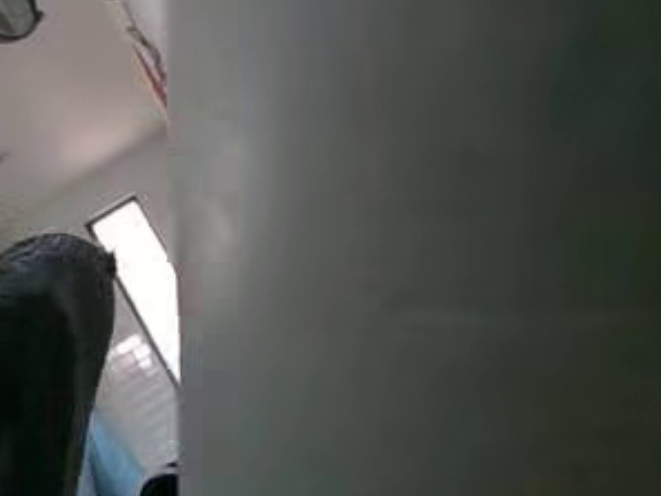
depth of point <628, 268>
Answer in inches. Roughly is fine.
3 inches

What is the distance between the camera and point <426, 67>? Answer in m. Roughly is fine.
0.09 metres

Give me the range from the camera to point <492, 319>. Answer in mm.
86 millimetres

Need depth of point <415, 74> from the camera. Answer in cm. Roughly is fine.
9 centimetres

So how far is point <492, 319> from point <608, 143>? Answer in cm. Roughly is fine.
2 centimetres

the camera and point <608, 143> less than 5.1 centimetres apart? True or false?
False

